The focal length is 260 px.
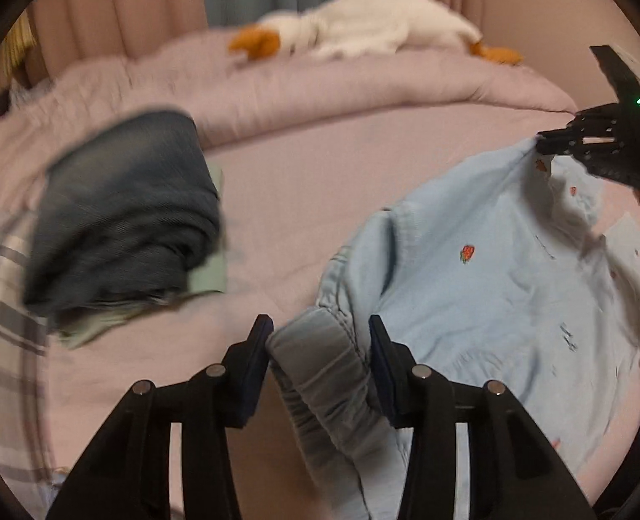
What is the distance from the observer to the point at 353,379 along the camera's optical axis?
10.7 cm

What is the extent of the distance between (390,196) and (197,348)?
0.791 feet

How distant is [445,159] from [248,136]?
27.1 centimetres

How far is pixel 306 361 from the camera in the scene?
109mm

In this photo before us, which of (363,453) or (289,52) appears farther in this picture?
(289,52)

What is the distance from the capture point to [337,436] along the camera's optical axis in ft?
0.341

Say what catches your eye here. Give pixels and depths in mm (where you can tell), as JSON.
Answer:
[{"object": "folded dark grey garment", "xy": [123, 226], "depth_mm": 135}, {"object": "gathered elastic waistband", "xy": [321, 365], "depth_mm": 108}, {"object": "white goose plush toy", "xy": [363, 29]}, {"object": "plaid cloth", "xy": [5, 285]}]

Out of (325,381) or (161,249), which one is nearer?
(325,381)

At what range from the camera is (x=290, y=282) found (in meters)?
0.217

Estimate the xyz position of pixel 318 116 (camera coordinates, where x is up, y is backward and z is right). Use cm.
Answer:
(20.3, -32.6, -0.2)

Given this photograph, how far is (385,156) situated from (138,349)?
35.2 cm

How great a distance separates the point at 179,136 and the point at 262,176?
0.379ft

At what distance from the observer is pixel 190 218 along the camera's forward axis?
16.2 cm

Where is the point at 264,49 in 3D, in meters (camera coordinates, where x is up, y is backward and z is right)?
(0.427, -0.386, -0.114)

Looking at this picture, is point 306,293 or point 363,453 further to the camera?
point 306,293

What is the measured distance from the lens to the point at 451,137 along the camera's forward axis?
0.335m

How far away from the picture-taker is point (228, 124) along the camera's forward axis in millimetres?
284

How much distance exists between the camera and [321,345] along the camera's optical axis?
11.5cm
